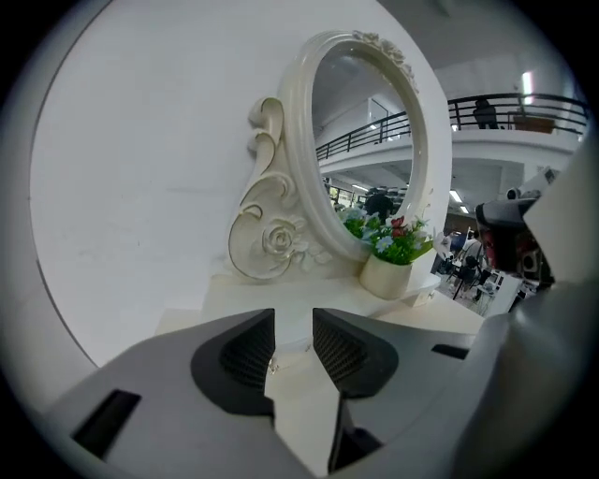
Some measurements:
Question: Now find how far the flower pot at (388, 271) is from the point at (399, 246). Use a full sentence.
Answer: The distance separating the point at (399, 246) and the flower pot at (388, 271) is roughly 5.8cm.

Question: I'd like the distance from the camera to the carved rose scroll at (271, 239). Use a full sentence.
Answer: Measured from the camera, the carved rose scroll at (271, 239) is 23.6cm away.

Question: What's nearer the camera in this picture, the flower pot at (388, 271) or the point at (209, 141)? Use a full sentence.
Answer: In this photo, of the flower pot at (388, 271) and the point at (209, 141), the one closer to the camera is the point at (209, 141).

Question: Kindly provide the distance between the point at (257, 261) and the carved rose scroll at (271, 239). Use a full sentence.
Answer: From the point at (257, 261) to the carved rose scroll at (271, 239) it is 4.5cm.

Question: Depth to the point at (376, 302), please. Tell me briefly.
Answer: The point at (376, 302) lies at roughly 25.4cm from the camera.

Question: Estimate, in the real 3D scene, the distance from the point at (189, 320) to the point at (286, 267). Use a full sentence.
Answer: Taking depth into account, the point at (189, 320) and the point at (286, 267) are 23.5cm apart.

